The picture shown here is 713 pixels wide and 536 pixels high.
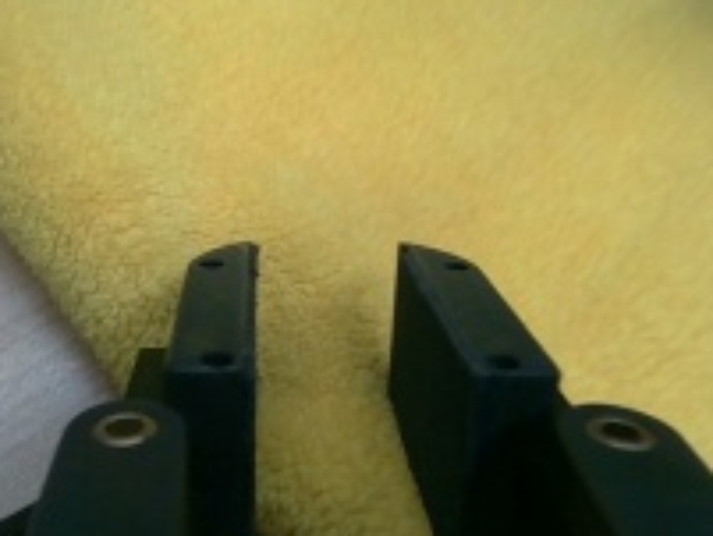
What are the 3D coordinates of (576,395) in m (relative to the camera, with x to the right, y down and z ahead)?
(0.028, 0.017, 0.105)

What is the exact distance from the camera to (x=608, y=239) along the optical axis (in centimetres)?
12.5

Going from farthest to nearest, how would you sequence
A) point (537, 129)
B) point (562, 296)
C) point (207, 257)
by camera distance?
1. point (537, 129)
2. point (562, 296)
3. point (207, 257)

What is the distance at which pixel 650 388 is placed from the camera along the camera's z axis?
109 mm

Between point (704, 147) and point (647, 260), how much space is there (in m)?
0.038

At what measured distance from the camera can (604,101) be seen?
0.494 ft

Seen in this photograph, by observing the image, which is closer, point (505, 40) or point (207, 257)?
point (207, 257)

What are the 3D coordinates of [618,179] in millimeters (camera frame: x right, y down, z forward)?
(43, -15, 136)

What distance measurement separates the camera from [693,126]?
15.3 cm

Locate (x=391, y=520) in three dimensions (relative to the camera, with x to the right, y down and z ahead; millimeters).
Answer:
(4, 29, 88)

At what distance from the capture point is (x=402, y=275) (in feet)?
0.307

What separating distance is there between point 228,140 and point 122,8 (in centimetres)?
3.1

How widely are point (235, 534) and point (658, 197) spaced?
0.094 metres

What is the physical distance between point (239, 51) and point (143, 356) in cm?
6.3

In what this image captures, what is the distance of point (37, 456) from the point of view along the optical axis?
10.2 centimetres

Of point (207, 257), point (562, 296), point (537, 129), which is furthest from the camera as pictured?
point (537, 129)

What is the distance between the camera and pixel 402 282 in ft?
0.307

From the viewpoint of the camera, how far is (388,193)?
11.8cm

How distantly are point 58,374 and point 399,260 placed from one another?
5.1cm

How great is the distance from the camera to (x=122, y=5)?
4.80 inches

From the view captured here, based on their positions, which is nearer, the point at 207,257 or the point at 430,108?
the point at 207,257

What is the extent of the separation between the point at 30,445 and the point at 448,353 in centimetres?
6.1

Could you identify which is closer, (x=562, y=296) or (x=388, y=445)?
(x=388, y=445)
